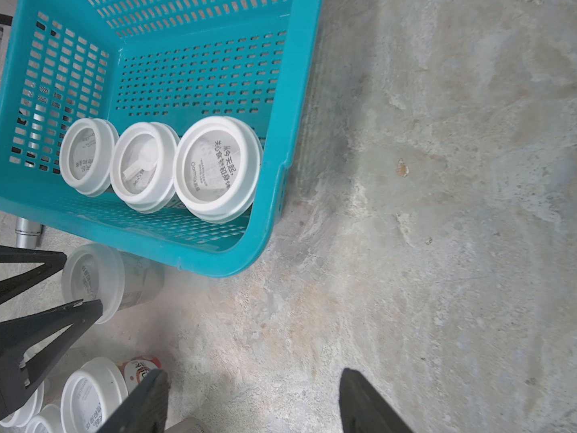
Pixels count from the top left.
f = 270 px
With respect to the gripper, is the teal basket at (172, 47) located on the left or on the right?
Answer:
Left
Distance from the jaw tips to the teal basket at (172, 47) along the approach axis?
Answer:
331 mm
